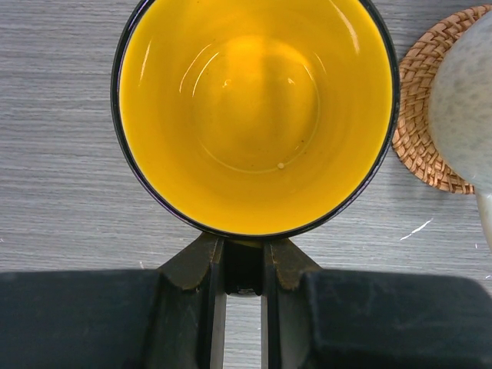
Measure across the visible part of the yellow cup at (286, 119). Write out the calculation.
Real span ≈ 9.0 cm
Edges: (114, 119), (395, 119)
Apparent span = 395 − 114 = 281 px
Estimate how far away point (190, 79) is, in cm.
13.3
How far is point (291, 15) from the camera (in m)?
0.11
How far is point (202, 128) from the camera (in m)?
0.14
